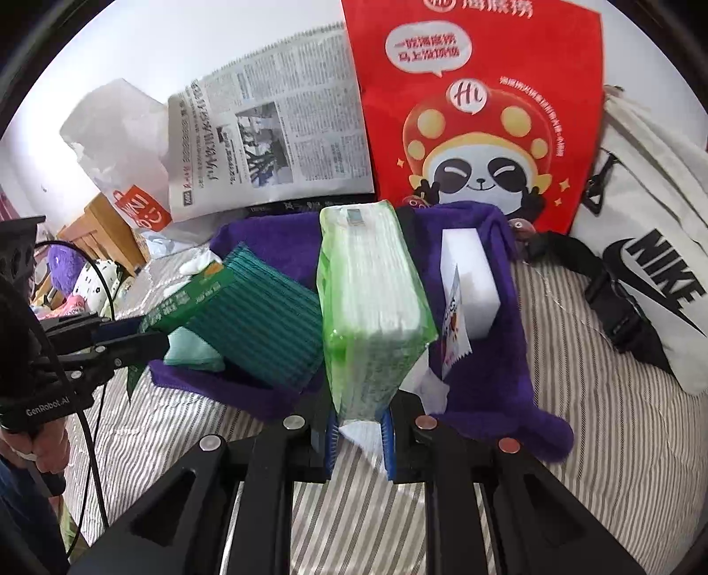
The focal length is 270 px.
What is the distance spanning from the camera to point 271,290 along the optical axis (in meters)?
0.22

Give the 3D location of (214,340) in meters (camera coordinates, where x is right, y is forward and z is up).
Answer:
(-0.114, 0.192, -0.031)

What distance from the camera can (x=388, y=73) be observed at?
179 millimetres

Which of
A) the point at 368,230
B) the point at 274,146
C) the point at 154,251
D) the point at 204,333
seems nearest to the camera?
the point at 368,230

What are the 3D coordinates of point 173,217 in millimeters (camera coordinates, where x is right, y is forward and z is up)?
(-242, 282, 109)

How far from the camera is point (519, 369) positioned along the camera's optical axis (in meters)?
0.15

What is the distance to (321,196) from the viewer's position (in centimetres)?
31.7

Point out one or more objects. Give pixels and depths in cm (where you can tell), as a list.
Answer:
- teal striped cloth (261, 327): 20.4 cm
- grey Nike bag (655, 274)
- bedcover (619, 442)
- light green tissue pack (371, 310): 5.5 cm

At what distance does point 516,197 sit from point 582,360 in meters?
0.17

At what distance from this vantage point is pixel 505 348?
0.17 m

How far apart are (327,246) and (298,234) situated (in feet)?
0.83

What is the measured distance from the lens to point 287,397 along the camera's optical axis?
0.17m

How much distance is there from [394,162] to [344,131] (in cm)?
6.1

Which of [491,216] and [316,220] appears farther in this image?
[316,220]

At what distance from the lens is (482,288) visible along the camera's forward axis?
17.4cm

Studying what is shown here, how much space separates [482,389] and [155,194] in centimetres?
43.3

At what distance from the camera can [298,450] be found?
0.07m

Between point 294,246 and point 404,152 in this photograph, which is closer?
point 404,152
